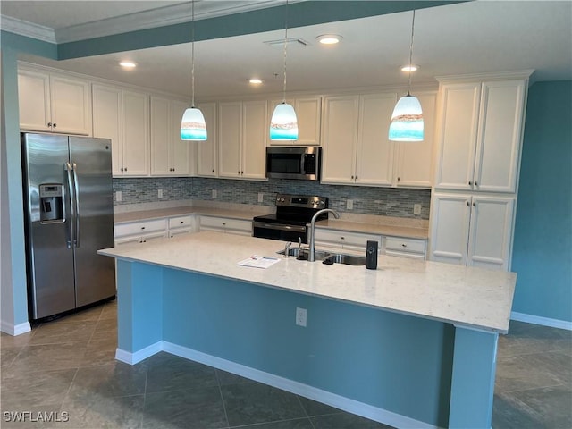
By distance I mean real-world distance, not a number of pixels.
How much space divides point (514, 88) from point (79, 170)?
400cm

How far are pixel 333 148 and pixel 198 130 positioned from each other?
2364 mm

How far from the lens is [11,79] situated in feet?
10.6

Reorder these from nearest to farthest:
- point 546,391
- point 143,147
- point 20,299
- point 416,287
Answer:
point 416,287, point 546,391, point 20,299, point 143,147

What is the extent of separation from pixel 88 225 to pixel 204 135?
2040 mm

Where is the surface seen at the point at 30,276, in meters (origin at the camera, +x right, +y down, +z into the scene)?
(-2.26, 0.55, 3.54)

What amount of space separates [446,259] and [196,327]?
7.95ft

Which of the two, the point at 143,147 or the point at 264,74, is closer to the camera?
the point at 264,74

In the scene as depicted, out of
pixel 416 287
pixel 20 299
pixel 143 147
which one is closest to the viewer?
pixel 416 287

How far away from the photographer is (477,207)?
3.71m

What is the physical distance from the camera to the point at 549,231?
12.9 feet

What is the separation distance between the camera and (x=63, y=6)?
277 cm

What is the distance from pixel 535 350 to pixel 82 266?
421 cm

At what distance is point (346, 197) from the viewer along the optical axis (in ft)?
16.1

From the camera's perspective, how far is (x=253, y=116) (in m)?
5.12

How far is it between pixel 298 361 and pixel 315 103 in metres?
3.03

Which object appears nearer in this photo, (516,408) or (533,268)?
(516,408)

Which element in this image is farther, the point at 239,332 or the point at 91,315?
the point at 91,315

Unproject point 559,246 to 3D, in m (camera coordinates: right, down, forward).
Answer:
(2.67, 0.31, 3.89)

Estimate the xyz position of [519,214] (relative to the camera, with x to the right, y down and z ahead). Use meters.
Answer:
(2.35, 0.00, 4.02)

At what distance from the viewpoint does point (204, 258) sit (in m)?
2.75

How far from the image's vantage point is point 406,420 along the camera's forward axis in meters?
2.32

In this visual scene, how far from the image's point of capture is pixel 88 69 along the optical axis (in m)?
3.82
